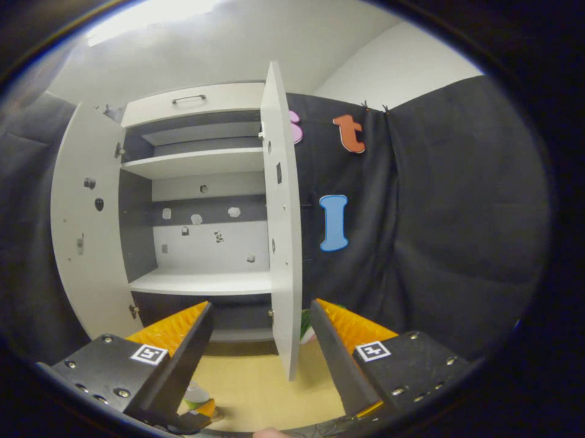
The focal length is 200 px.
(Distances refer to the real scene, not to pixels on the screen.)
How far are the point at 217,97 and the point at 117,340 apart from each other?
2.219 ft

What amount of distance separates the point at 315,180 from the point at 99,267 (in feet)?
3.000

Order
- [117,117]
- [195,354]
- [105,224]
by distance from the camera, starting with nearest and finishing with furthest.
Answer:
[195,354] → [105,224] → [117,117]

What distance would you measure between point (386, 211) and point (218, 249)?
919 millimetres

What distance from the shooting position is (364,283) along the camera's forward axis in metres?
1.046

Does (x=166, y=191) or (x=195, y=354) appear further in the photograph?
(x=166, y=191)

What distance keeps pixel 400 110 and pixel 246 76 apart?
1.581 meters

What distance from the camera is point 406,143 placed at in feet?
3.075

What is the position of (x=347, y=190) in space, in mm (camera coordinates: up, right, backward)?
(167, 287, -967)

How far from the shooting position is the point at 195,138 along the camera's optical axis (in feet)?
2.180

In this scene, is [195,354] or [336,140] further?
[336,140]

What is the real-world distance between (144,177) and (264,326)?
805 millimetres

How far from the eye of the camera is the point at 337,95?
157.9 centimetres

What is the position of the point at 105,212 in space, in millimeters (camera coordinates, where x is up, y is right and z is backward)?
(24, -481, -331)

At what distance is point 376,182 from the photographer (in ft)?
3.283

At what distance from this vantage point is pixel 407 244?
0.996 m

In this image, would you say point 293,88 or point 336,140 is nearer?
point 336,140

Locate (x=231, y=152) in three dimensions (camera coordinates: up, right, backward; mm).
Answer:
(216, -165, -502)

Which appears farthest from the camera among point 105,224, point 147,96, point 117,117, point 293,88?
point 293,88

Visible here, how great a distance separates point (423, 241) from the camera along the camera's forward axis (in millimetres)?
897

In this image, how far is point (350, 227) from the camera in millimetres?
991

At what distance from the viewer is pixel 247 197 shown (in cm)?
78.1

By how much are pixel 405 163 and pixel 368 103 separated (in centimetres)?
57.7
